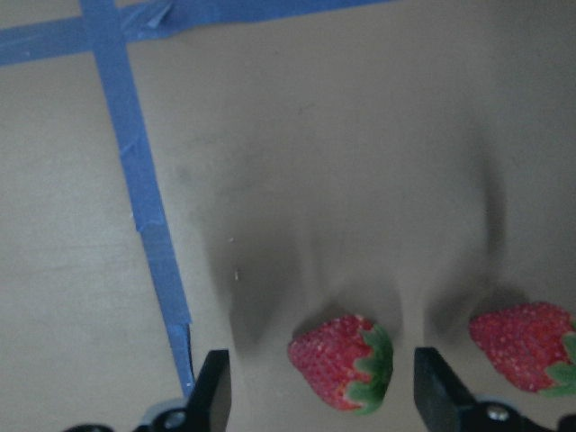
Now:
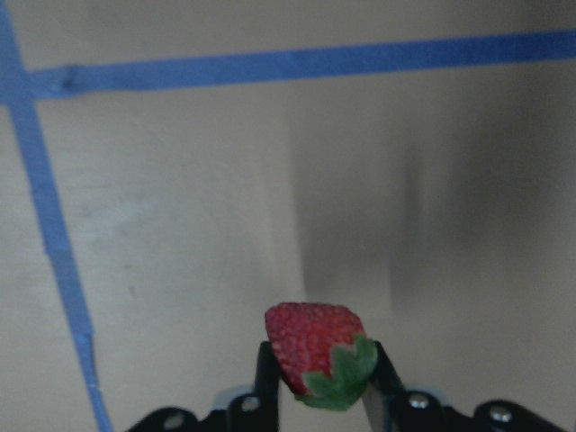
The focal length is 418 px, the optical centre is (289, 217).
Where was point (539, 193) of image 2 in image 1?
out of view
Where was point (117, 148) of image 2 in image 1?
[221, 97]
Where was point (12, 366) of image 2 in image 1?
[96, 367]
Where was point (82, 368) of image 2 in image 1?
[177, 365]
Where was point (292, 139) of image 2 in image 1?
[426, 74]
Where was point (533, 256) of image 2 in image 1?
out of view
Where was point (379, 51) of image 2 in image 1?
out of view
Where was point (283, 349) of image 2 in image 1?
moved
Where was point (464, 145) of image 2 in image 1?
out of view
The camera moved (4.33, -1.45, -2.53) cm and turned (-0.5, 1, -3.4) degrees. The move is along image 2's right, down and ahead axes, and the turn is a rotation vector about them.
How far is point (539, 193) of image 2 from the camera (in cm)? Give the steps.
In image 1: out of view, so can't triangulate
Depth by eye ≈ 17.2 cm
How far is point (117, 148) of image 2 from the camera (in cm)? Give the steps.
In image 1: (221, 97)
Lens distortion: small
With the camera's turn undone = (221, 97) rotated by (0.5, -1, 3.4) degrees = (221, 89)
Parallax in x = 221 - 117 = 104 px
Pixels from centre = 221 - 289 = -68 px
Depth = (focal length * move right - pixels from centre * move ahead) / parallax = (418 * 4.33 - (-68) * (-2.53)) / 104 = (1809.94 - 172.04) / 104 = 1637.9 / 104 = 15.7 cm
